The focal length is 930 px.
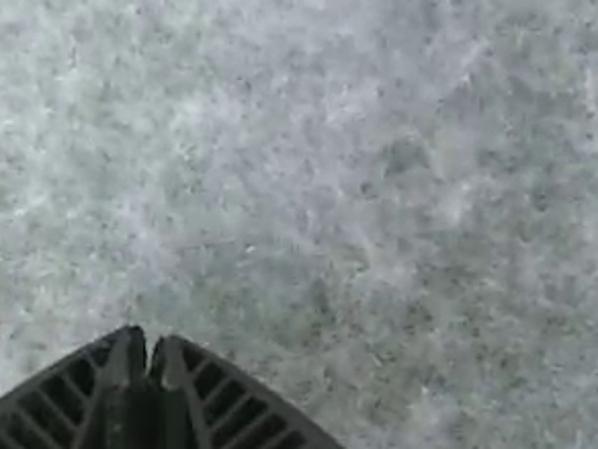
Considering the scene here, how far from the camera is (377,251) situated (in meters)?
0.167

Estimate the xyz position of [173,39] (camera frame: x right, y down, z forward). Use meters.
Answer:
(-0.022, -0.032, 0.160)

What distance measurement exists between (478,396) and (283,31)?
7.3 cm

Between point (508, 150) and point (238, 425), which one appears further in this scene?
point (508, 150)

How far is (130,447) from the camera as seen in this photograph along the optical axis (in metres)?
0.120

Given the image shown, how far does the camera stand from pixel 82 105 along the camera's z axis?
0.509 ft

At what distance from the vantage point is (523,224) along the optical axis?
0.174 m

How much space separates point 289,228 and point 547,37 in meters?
0.060

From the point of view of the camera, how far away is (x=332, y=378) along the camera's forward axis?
16.3 cm

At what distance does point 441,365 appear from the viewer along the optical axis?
16.9cm

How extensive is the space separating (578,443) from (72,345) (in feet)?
0.300

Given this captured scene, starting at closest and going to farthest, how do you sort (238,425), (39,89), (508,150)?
(238,425), (39,89), (508,150)

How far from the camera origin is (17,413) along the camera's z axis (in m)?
0.109

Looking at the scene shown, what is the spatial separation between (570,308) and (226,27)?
8.0cm

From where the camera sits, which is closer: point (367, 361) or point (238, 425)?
point (238, 425)

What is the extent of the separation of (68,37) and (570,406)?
4.33 inches

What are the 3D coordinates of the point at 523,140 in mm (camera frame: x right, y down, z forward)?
(40, -15, 175)

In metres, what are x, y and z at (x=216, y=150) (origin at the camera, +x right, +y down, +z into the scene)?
(-0.014, -0.013, 0.160)

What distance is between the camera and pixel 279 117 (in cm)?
16.3

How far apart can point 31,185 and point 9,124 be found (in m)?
0.011

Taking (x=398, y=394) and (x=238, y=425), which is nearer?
(x=238, y=425)

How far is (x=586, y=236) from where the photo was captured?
6.97 inches

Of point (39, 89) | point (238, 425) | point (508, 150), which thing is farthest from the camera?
point (508, 150)
